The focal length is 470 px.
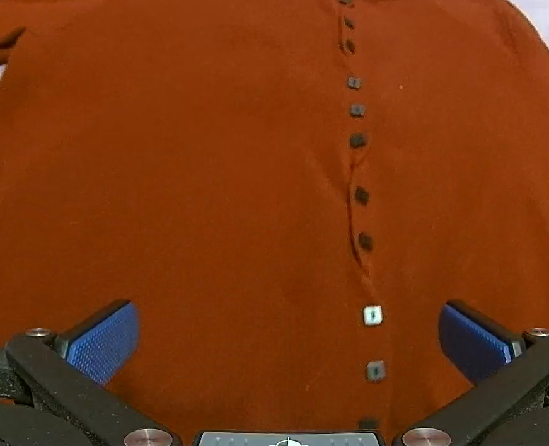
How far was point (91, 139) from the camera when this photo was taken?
25.7 centimetres

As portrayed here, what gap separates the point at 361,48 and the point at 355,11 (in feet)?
0.173

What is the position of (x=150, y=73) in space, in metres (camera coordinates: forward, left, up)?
(0.295, 0.083, 0.098)

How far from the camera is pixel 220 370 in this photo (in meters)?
0.216

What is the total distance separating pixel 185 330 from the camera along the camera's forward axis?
22.0 centimetres

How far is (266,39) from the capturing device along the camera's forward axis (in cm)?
33.5

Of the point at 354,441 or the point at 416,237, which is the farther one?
the point at 416,237

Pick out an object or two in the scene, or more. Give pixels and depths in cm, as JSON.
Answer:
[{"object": "rust-red button cardigan", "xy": [221, 151], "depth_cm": 27.5}]

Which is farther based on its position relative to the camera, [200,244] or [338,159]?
[338,159]

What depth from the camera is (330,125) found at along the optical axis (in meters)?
0.305

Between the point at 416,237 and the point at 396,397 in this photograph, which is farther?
the point at 416,237

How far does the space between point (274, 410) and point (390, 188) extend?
0.152 meters

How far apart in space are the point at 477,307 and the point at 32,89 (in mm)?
307

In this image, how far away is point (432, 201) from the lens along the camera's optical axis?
0.290 m

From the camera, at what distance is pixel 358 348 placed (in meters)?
0.234

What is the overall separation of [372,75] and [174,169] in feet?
0.565

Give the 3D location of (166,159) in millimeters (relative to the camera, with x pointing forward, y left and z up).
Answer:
(263, 62, 36)

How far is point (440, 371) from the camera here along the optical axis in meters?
0.238
